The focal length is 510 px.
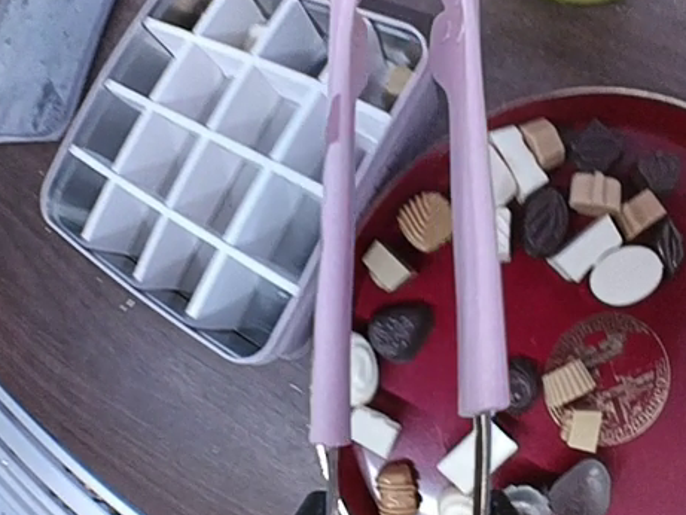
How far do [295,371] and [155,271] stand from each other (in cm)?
9.4

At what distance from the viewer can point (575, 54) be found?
0.846ft

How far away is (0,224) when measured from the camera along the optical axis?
14.07 inches

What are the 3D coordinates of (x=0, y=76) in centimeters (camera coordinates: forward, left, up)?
(38.2, 32.7, 16.4)

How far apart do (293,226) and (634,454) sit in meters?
0.225

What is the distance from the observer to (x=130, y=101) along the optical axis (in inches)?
10.90

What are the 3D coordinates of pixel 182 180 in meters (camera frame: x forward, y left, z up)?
(0.251, 0.084, 0.039)

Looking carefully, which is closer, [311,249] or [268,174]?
[268,174]

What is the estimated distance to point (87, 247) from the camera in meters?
0.266

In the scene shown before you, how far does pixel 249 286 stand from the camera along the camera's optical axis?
27.5 cm

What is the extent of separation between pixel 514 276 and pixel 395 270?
0.205ft

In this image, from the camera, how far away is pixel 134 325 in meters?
0.308

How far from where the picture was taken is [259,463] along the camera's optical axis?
276mm

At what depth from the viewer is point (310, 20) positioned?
0.894 ft

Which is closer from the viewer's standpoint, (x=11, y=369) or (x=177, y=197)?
(x=177, y=197)

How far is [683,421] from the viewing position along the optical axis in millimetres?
216

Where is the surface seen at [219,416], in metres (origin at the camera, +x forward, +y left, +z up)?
(0.286, 0.075, -0.094)

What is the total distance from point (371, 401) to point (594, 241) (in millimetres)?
140

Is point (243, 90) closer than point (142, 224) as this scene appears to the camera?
Yes

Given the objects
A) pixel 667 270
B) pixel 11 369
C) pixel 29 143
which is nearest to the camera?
pixel 667 270

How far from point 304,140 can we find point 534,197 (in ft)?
0.390

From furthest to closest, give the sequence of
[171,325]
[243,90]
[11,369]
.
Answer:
[11,369]
[171,325]
[243,90]

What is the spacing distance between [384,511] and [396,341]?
0.090 meters
